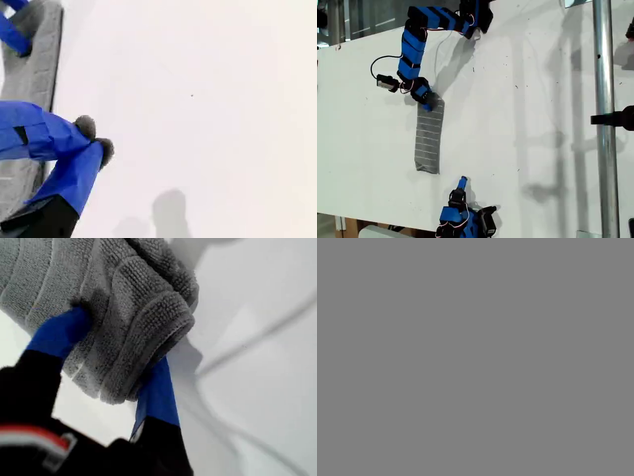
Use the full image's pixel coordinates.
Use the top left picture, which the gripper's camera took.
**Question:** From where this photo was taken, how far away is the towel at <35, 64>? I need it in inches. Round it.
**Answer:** 13 inches

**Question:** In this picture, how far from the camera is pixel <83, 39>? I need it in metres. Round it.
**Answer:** 0.28 metres

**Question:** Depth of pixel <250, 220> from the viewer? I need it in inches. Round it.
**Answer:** 5 inches

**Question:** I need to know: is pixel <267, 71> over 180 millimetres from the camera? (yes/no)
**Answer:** No

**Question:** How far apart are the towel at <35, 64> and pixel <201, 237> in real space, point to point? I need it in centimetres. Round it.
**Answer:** 27 centimetres

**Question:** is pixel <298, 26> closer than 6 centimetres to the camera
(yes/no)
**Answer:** No

